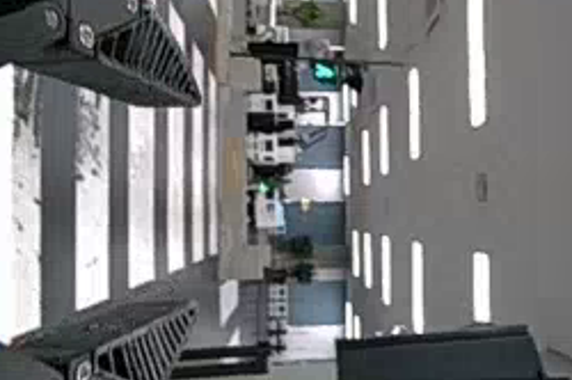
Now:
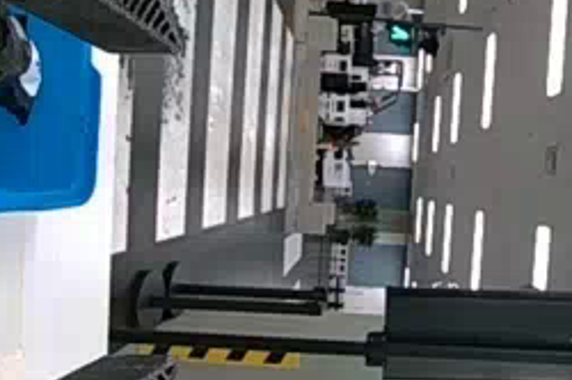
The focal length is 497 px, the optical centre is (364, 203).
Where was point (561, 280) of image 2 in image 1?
[503, 305]
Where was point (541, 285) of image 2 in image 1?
[483, 310]
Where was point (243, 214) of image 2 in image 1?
[174, 266]
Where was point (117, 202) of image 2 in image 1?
[26, 274]
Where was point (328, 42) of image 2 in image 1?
[252, 82]
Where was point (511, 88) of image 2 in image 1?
[436, 119]
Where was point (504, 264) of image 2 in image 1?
[445, 292]
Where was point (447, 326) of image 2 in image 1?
[402, 376]
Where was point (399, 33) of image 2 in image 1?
[322, 70]
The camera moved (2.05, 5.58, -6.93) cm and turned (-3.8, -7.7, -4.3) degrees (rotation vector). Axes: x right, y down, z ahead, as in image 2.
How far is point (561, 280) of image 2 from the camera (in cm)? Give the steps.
In image 1: (503, 305)
Lens distortion: small
Corrected for the turn = (503, 305) rotated by (3.8, 7.7, 4.3) degrees = (569, 288)
Disparity in x = 569 - 561 = 8 px, too small to triangulate
Depth by eye: about 394.9 cm
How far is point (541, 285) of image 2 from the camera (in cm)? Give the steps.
In image 1: (483, 310)
Lens distortion: small
Corrected for the turn = (483, 310) rotated by (3.8, 7.7, 4.3) degrees = (547, 291)
Disparity in x = 547 - 541 = 6 px, too small to triangulate
Depth by eye: about 433.2 cm
